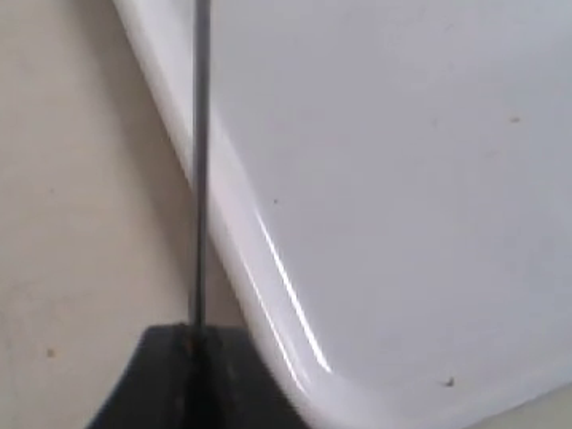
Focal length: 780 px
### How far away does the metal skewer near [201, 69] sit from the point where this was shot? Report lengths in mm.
254

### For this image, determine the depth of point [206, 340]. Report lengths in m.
0.110

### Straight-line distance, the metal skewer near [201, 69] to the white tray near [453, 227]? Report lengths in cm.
9.4

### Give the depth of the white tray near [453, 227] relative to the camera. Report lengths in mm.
251

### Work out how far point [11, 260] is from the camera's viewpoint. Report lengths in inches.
9.2

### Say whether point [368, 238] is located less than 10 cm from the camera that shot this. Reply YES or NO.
NO

